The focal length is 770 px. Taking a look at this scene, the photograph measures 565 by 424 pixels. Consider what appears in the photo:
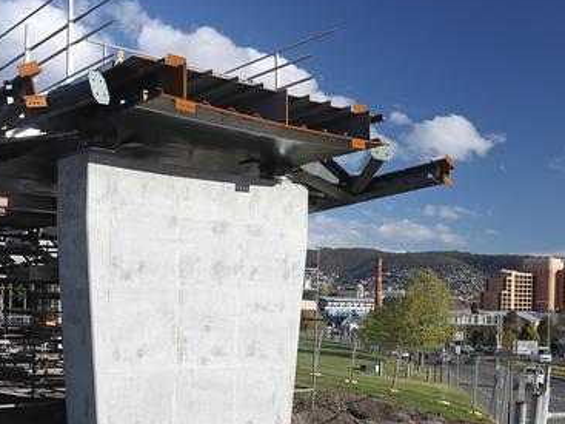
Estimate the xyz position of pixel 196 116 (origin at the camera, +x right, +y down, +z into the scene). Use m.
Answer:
(-1.35, -1.49, 12.01)

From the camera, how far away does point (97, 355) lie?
12617 mm

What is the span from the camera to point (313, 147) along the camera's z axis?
1422cm

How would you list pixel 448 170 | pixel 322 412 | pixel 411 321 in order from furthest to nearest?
pixel 411 321 → pixel 322 412 → pixel 448 170

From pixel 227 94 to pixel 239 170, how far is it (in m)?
2.57

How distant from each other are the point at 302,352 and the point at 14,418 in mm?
43031

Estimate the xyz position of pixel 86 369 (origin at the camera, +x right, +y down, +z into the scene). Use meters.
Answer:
(-3.26, 2.61, 12.76)

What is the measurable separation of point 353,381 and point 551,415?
22.1m

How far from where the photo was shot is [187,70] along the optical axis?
471 inches

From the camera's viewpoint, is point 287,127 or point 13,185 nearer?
point 287,127

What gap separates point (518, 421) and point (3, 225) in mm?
14427

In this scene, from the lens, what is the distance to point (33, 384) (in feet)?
54.5

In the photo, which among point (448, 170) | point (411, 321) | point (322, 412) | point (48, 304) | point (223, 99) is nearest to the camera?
point (223, 99)

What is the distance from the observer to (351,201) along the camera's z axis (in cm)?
1837

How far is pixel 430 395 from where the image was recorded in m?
27.9

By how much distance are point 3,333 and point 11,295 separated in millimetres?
7078

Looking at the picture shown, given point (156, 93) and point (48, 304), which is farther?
point (48, 304)

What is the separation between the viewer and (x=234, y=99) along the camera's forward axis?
13.5 meters

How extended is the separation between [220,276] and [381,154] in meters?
4.07

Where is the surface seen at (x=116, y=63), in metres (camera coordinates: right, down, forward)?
(-2.53, -2.25, 11.68)

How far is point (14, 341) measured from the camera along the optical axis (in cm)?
1545

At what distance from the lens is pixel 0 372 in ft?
71.1
